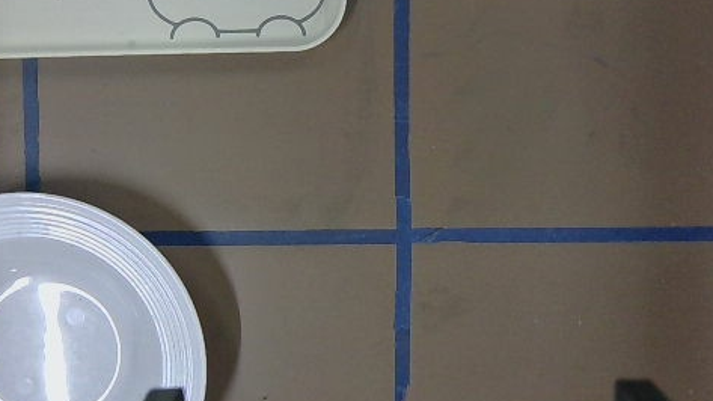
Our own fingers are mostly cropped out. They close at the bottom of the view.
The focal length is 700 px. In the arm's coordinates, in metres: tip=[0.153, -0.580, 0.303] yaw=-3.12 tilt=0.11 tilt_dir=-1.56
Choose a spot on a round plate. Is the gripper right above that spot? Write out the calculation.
Round plate: at (24, 320)
Going straight down, the gripper lands at: (364, 235)
Gap right in the picture ≈ -0.225 m
Gap up in the picture ≈ -0.051 m
Picture right, in the arm's axes = (cos(yaw), sin(yaw)) = (cos(-3.12), sin(-3.12)) = (-1.000, -0.022)
Picture up, in the arm's axes = (-sin(yaw), cos(yaw)) = (0.022, -1.000)
Move = gap right · picture right + gap up · picture up = -0.225 · (-1.000, -0.022) + (-0.051) · (0.022, -1.000) = (0.224, 0.056) m
New position = tip + move = (0.153, -0.580) + (0.224, 0.056) = (0.377, -0.524) m
Length of the move = √(0.224² + 0.056²) = 0.231 m
Lined up (within 0.02 m)? 0.231 ≥ 0.02, so no
